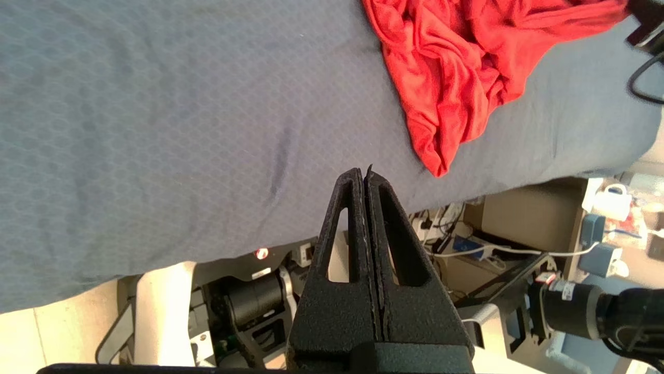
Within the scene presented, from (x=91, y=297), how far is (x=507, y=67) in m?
0.87

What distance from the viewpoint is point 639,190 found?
3.948 ft

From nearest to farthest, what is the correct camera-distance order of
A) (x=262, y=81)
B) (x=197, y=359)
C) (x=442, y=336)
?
(x=442, y=336) → (x=262, y=81) → (x=197, y=359)

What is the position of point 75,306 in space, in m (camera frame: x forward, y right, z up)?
(0.705, -0.541, -0.243)

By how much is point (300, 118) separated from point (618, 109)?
89.1 cm

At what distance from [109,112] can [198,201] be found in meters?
0.08

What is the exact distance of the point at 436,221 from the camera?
4.684 ft

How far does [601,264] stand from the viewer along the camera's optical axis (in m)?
1.15

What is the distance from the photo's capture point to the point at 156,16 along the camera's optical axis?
18.7 cm

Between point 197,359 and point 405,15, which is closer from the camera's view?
point 405,15

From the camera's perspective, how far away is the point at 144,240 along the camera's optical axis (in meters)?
0.23

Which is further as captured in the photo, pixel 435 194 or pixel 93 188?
pixel 435 194

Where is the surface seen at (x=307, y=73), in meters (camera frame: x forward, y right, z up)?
(0.260, -0.019, 0.091)

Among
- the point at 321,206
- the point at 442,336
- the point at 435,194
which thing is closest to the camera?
the point at 442,336

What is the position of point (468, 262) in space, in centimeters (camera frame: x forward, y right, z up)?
(135.2, 54.9, -28.5)

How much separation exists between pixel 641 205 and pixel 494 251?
519mm

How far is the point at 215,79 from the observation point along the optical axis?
0.22 m

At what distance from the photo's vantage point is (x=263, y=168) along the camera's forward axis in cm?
26.0

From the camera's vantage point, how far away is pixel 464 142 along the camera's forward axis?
0.39 m

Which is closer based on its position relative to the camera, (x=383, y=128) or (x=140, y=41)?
(x=140, y=41)

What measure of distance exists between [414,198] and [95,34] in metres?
0.34

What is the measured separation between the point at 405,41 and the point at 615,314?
511mm

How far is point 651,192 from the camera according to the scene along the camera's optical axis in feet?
3.86
